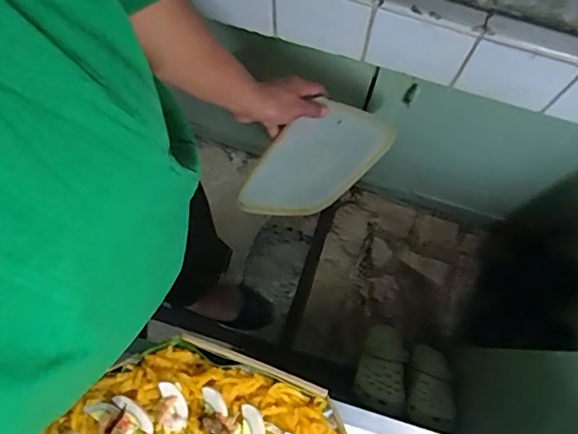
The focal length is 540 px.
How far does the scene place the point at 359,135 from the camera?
764 mm

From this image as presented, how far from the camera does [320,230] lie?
1.347m

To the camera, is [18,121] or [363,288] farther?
[363,288]

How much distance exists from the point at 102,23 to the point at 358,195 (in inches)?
44.61

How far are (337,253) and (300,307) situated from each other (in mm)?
174

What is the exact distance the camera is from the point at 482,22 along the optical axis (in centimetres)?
55.8

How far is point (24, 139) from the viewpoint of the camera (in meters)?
0.217

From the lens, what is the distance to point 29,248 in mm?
241

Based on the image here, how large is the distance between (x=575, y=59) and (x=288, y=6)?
0.307 metres

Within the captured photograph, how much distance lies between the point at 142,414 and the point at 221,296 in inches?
30.78

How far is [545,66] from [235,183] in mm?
898

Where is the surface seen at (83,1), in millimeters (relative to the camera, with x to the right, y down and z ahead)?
(-88, -92, 232)

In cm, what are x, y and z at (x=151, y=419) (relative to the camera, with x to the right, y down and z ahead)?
(-12.8, 18.9, 50.7)

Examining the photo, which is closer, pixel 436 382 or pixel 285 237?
pixel 436 382

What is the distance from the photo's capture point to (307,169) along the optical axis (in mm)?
787

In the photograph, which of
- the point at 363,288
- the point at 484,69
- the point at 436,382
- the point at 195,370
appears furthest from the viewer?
the point at 363,288

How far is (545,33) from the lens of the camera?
0.550 m

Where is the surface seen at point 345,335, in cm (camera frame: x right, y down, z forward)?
(12.5, 26.1, 120.1)

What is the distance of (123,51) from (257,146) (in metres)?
1.062

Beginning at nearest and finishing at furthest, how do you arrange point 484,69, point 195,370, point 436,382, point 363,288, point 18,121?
point 18,121 → point 195,370 → point 484,69 → point 436,382 → point 363,288

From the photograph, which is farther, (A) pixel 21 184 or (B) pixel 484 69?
(B) pixel 484 69

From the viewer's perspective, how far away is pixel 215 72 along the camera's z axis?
54.0 centimetres

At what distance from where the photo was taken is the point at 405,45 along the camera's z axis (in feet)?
1.987
